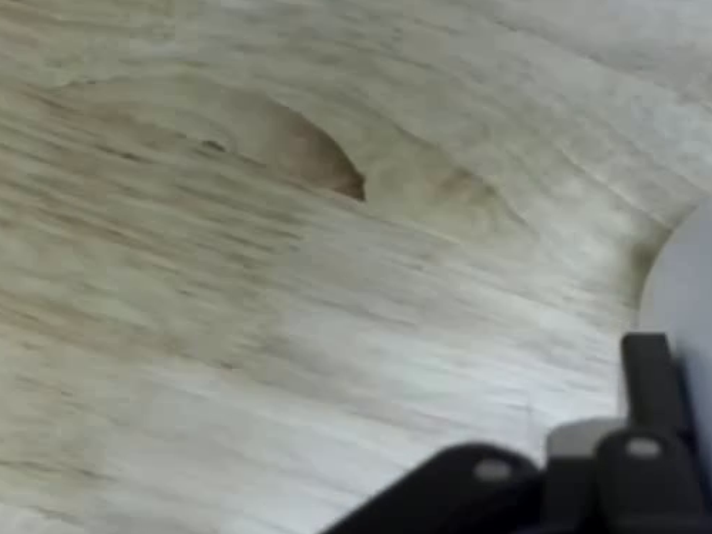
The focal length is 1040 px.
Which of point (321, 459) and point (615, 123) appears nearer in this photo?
point (615, 123)

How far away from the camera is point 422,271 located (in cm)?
25.8

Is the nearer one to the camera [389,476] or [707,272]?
[707,272]

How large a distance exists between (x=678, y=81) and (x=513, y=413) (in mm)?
92

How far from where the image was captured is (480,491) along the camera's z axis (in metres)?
0.115

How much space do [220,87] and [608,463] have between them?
161 millimetres

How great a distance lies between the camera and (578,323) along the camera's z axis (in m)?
0.255

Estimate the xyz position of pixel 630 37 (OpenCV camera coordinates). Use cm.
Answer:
(6.5, -5.5, 24.3)

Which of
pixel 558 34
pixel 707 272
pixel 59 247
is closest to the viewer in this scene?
pixel 707 272

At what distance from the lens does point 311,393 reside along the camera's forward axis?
26.5 centimetres

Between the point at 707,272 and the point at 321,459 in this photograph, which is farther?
the point at 321,459

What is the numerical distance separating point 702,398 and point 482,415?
0.122m

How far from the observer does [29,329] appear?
0.270 meters

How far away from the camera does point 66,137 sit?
261 millimetres

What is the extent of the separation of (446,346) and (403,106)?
6.0cm

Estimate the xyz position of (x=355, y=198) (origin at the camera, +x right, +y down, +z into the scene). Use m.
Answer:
(0.000, -0.017, 0.256)

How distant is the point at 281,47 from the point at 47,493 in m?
0.127

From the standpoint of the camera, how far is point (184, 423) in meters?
0.270

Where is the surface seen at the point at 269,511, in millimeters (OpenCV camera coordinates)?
(-21, 63, 271)

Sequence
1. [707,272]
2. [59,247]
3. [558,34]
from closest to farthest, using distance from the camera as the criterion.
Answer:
[707,272]
[558,34]
[59,247]

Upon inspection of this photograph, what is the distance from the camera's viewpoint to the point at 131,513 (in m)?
0.275

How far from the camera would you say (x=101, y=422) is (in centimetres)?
27.2

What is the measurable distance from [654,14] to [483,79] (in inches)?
1.71
